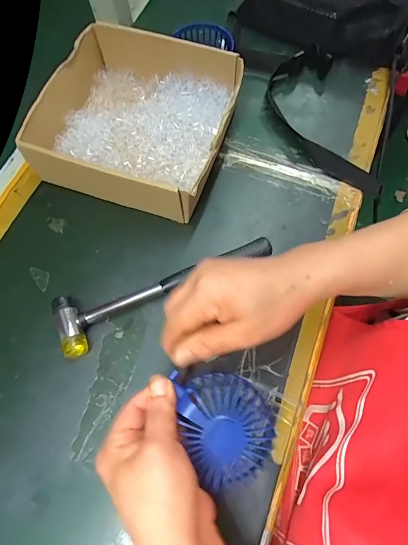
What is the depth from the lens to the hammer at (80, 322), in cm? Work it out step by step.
Edges: (53, 315), (272, 251)
True size across the view ≈ 24.2 cm
Apparent size = √((272 − 53)² + (315 − 251)²) = 228 px
Focal length ≈ 350 px
Distance = focal length × true size ÷ apparent size = 350 × 24.2 ÷ 228 = 37.1 cm
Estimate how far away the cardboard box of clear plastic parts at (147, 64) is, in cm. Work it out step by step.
Edges: (39, 93), (219, 151)
True size across the view ≈ 23.1 cm
Apparent size = √((219 − 39)² + (151 − 93)²) = 189 px
Distance = focal length × true size ÷ apparent size = 350 × 23.1 ÷ 189 = 42.8 cm
